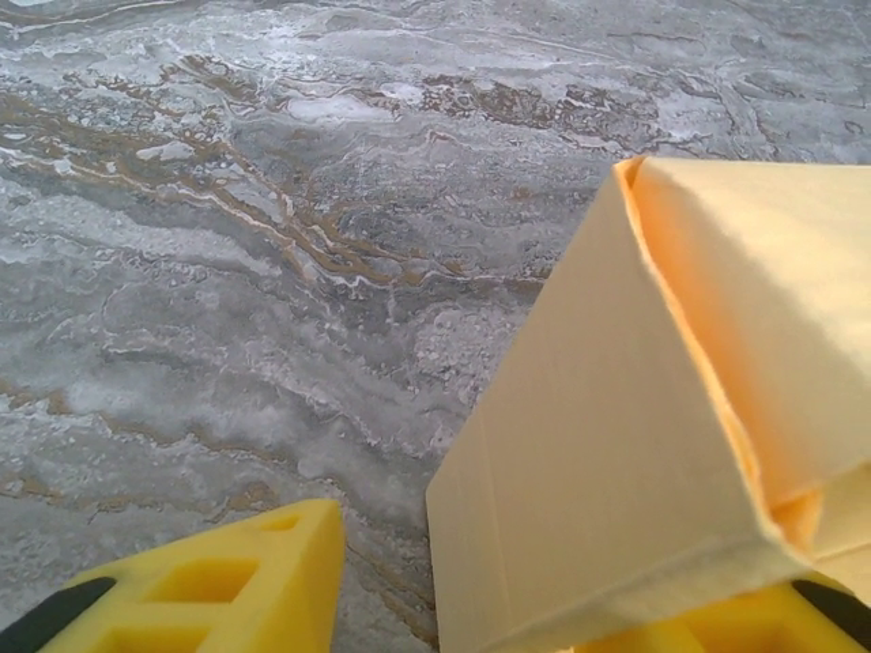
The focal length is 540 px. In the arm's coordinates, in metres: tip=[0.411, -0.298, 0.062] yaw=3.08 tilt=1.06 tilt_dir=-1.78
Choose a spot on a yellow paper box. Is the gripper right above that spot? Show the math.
Yellow paper box: pixel (660, 456)
Going straight down, the gripper lands at: (405, 569)
Gap right in the picture ~ 0.007 m
Gap up in the picture ~ -0.005 m (as if seen from straight overhead; perspective puts the point's pixel above the landing spot)
Picture right, in the arm's axes = (cos(yaw), sin(yaw)) = (cos(3.08), sin(3.08)) = (-0.998, 0.062)
Picture up, in the arm's axes = (-sin(yaw), cos(yaw)) = (-0.062, -0.998)
Move = gap right * picture right + gap up * picture up = 0.007 * (-0.998, 0.062) + (-0.005) * (-0.062, -0.998) = (-0.007, 0.005) m
New position = tip + move = (0.411, -0.298) + (-0.007, 0.005) = (0.404, -0.293) m
Distance to move = sqrt((-0.007)**2 + 0.005**2) = 0.009 m
Lined up (within 0.02 m)? 0.009 < 0.02, so yes
